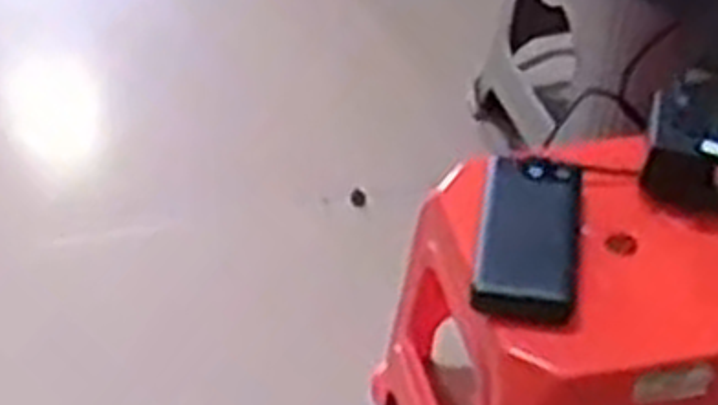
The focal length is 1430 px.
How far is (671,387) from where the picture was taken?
0.96 m

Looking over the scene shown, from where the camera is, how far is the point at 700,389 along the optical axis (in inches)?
38.07

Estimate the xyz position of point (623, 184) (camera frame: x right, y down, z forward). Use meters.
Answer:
(0.194, -0.013, 1.060)

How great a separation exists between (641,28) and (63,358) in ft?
1.98

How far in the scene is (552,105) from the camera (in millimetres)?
1448

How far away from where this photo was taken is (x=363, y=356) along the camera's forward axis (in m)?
1.27

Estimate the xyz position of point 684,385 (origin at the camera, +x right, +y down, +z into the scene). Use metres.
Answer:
(0.218, 0.123, 0.965)

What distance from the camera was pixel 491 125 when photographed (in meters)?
1.45

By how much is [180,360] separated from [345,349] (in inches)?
6.84

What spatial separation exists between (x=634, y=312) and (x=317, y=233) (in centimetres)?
46.0

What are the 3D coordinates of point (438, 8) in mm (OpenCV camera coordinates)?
(89, -217, 1621)

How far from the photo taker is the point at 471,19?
1604 millimetres

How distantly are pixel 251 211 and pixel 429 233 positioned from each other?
40.1 cm

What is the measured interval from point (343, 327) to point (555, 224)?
0.33m

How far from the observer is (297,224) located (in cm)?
140.7

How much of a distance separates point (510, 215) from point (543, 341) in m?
0.11

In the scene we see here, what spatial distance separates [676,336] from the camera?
97.8 centimetres

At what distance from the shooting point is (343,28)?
5.457 feet
